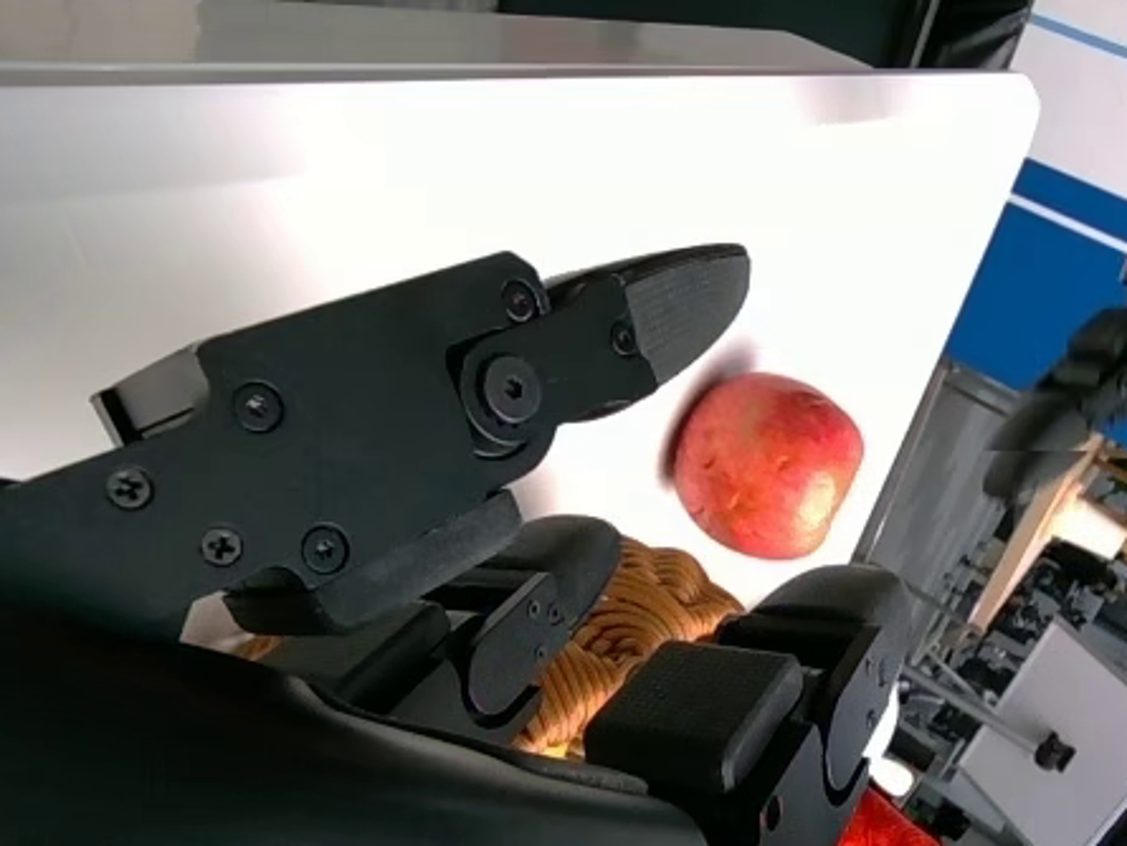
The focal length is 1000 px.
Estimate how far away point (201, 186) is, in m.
0.163
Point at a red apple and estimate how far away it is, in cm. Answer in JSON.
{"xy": [768, 452], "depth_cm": 38.1}
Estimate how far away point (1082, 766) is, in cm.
183.0
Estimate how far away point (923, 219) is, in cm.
52.9
